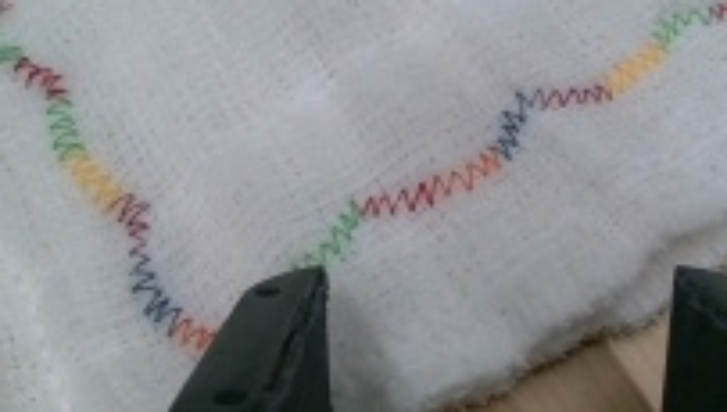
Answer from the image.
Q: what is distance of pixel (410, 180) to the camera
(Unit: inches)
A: 5.0 in.
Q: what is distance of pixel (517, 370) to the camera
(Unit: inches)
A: 4.4 in.
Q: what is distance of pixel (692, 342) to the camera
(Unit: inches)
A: 3.2 in.
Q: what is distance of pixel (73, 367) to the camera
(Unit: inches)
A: 4.5 in.
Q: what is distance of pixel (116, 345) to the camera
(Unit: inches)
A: 4.2 in.
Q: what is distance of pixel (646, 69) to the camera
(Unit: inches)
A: 5.2 in.
